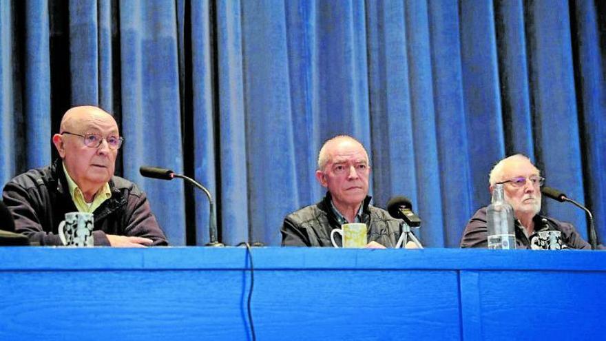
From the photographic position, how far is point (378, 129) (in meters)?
7.12

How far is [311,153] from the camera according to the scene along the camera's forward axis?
266 inches

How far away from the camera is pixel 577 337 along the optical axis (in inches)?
141

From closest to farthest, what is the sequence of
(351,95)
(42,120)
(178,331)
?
(178,331) < (42,120) < (351,95)

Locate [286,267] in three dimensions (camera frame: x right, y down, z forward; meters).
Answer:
(-0.03, 0.19, 3.17)

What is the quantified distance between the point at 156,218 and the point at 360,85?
4.29ft

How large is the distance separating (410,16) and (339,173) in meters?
1.48

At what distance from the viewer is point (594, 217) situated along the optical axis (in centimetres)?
760

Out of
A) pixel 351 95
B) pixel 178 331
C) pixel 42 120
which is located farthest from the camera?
pixel 351 95

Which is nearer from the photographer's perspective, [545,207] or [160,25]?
[160,25]

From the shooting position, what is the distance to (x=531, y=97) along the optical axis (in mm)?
7703

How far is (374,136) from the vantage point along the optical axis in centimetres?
711

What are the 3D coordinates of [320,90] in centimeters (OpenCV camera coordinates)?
(8, -35, 698)

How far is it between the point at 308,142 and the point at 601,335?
10.5 ft

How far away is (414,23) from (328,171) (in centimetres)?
138

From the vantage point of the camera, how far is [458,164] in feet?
23.9

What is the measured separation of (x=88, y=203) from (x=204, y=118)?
1052 mm

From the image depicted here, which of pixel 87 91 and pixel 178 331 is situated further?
pixel 87 91

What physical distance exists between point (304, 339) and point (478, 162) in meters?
4.43

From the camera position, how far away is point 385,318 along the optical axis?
10.7ft

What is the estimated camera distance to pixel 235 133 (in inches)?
252

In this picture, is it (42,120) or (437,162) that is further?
(437,162)

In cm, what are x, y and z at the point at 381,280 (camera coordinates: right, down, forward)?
(16, 23, 331)
